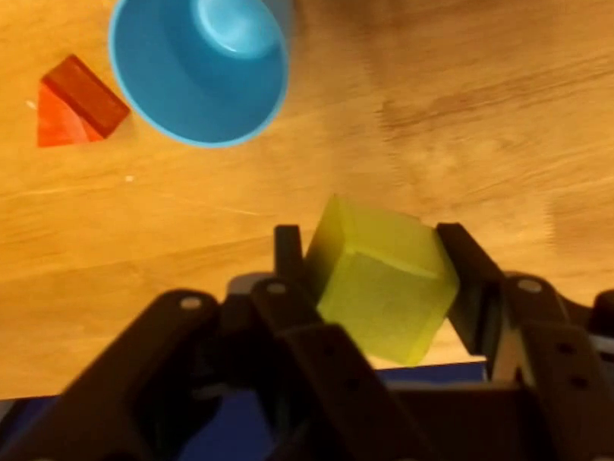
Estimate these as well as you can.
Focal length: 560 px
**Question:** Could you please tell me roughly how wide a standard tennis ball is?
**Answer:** About 6.7 cm across

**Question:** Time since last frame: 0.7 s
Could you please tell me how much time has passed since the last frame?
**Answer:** 0.7 s

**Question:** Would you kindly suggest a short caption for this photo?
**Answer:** Gripper holding a cube near a cup

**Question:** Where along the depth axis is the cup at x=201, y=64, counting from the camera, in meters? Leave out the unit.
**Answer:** 0.306

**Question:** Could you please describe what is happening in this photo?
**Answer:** A black gripper is holding a yellow-green cube above a wooden surface. A blue cup and a small red-orange block are on the surface nearby.

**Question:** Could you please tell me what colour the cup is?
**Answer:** The cup is blue.

